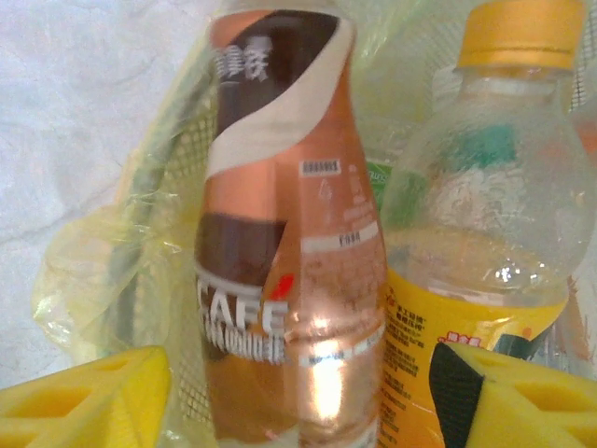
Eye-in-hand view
**Question:** Alignment to the brown bottle at (286, 148), two components please: lateral and vertical. Report lengths in m. Tell me briefly.
**Answer:** Move 0.003 meters to the left and 0.049 meters up.

**Question:** how much further forward from the gripper tips to the brown bottle at (286, 148)
Report lengths in m. Tell me briefly.
**Answer:** 0.025 meters from the fingertips.

